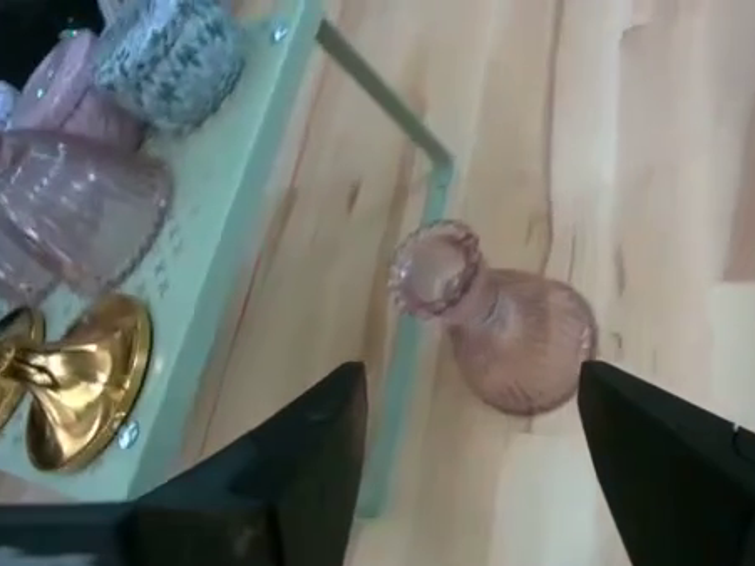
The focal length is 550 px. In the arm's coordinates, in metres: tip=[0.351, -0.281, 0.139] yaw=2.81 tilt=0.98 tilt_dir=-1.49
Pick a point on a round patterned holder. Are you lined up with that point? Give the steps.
Round patterned holder: at (169, 61)
Where the gripper would land if lowered straight down: (643, 496)
Error right in the picture ≈ -0.116 m
Error up in the picture ≈ 0.145 m
Picture right, in the arm's axes = (cos(yaw), sin(yaw)) = (cos(2.81), sin(2.81)) = (-0.946, 0.326)
Picture up, in the arm's axes = (-sin(yaw), cos(yaw)) = (-0.326, -0.946)
Move = error right × picture right + error up × picture up = -0.116 × (-0.946, 0.326) + 0.145 × (-0.326, -0.946) = (0.062, -0.175) m
Goal = tip + move = (0.351, -0.281) + (0.062, -0.175) = (0.413, -0.456) m
Distance to move = √(0.062² + (-0.175)²) = 0.186 m
Lined up (within 0.02 m)? 0.186 ≥ 0.02, so no
